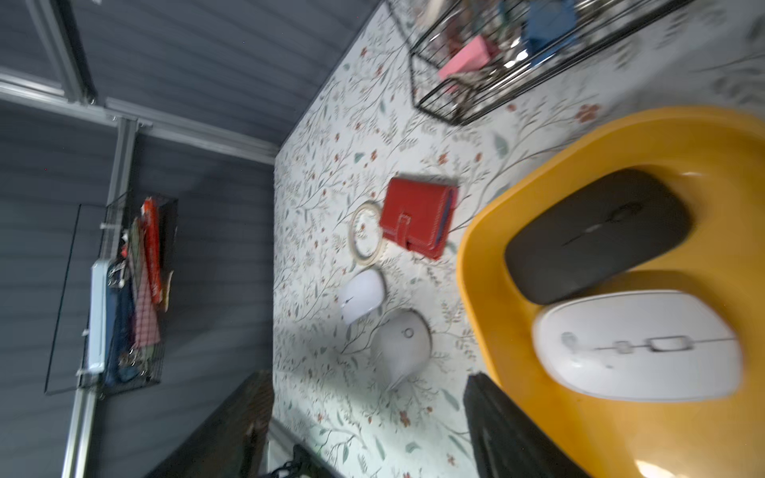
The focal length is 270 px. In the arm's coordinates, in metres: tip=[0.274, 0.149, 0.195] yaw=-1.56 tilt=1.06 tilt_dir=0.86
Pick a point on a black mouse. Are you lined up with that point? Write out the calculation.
Black mouse: pixel (597, 232)
Spot straight below the gripper: (550, 334)
Gap right in the picture ~ 0.030 m
Gap up in the picture ~ 0.065 m
Picture right, in the arm's axes = (cos(yaw), sin(yaw)) = (cos(-1.56), sin(-1.56)) = (0.011, -1.000)
Picture up, in the arm's axes = (-sin(yaw), cos(yaw)) = (1.000, 0.011)
Move = gap right * picture right + gap up * picture up = 0.030 * (0.011, -1.000) + 0.065 * (1.000, 0.011) = (0.065, -0.029) m
Goal = tip + move = (0.274, 0.149) + (0.065, -0.029) = (0.339, 0.120) m
Distance to move = sqrt(0.065**2 + (-0.029)**2) = 0.071 m
Lined up (within 0.02 m)? 0.071 >= 0.02, so no
